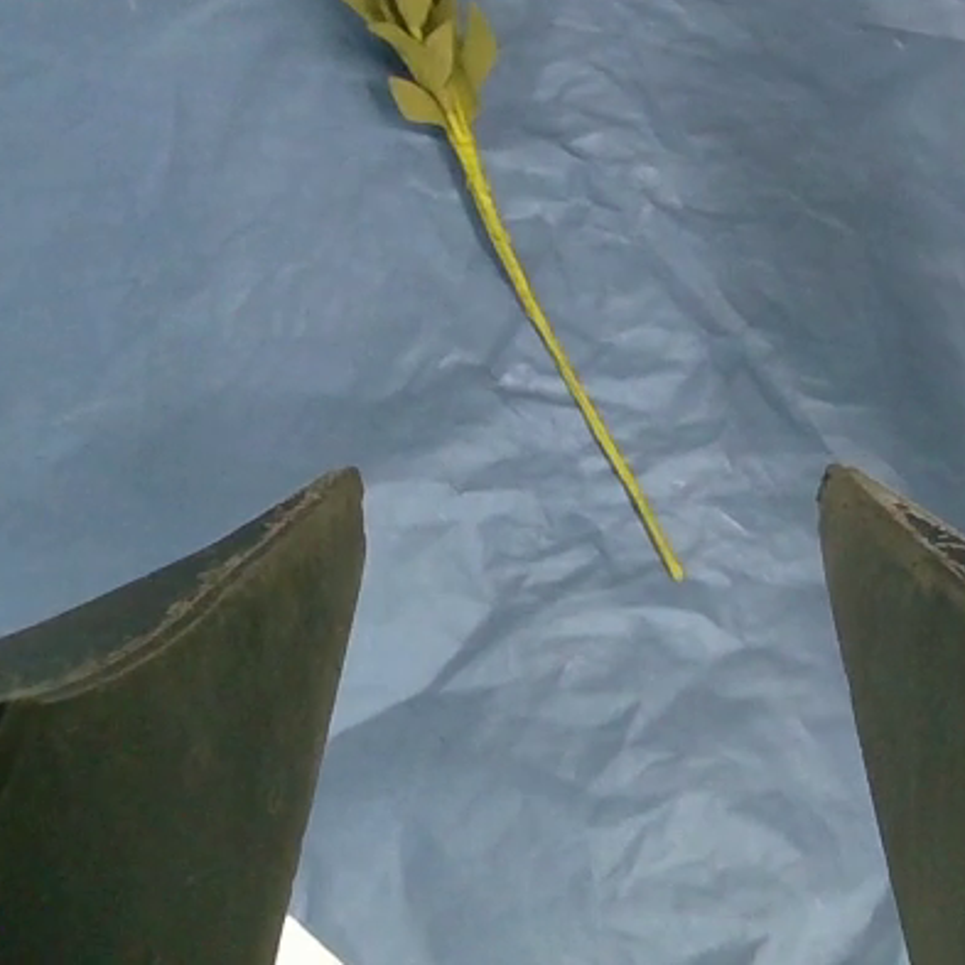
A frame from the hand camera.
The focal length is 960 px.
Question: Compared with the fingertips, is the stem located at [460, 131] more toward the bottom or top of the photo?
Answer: top

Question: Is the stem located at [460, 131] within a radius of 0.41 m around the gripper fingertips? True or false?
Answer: true

